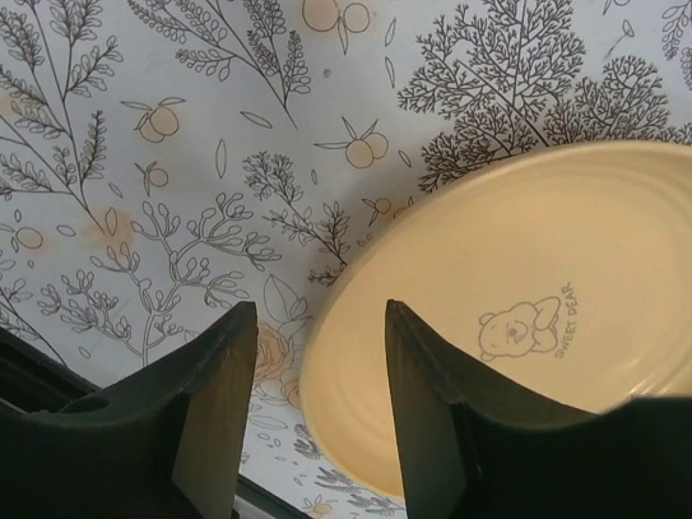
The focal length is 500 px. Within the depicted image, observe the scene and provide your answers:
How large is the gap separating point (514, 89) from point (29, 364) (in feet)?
0.734

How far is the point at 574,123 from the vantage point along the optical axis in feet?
0.573

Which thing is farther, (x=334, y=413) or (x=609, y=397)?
(x=609, y=397)

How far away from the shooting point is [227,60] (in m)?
0.149

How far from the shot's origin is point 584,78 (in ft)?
0.544

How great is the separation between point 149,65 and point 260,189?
5.3 cm

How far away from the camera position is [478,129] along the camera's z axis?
0.565 ft

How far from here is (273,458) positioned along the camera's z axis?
0.267 meters

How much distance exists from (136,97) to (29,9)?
0.036 meters

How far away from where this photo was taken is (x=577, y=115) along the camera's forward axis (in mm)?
173

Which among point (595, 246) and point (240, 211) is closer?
point (240, 211)

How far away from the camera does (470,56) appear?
0.158 meters

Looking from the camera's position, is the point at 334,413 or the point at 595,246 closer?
the point at 595,246

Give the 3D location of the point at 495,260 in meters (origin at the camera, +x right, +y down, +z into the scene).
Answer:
(0.059, 0.000, 0.201)

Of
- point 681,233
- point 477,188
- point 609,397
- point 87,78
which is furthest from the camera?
point 609,397

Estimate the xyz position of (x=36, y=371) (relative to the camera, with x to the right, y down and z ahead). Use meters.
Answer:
(-0.137, 0.050, 0.215)

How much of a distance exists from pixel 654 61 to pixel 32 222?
220 millimetres

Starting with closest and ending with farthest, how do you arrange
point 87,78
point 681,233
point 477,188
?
1. point 87,78
2. point 477,188
3. point 681,233

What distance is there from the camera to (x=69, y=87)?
0.486ft

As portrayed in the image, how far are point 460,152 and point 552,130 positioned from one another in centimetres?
3.2

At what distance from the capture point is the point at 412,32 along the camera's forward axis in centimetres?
15.1

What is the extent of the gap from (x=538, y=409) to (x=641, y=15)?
144 mm

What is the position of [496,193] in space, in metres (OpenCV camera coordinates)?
(0.053, -0.023, 0.178)
